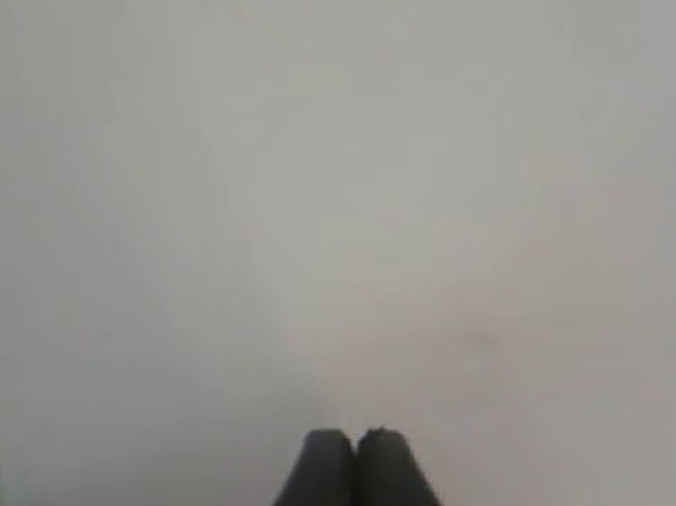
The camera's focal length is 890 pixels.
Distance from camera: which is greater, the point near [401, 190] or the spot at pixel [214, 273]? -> The point near [401, 190]
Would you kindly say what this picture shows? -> It shows a blurred, plain light-grey surface with the dark tips of a gripper at the bottom.
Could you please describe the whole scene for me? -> The view is almost entirely filled by a blurry, pale grey surface with a slightly warmer, pinkish tint toward the right and a faint smudge there. Two dark gripper fingertips, close together, poke in at the bottom edge. Nothing else can be clearly made out.
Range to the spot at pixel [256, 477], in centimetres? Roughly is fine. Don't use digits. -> Fourteen centimetres
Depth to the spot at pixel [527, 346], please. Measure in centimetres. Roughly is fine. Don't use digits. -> Nineteen centimetres
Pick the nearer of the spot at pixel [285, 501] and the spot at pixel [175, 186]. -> The spot at pixel [285, 501]
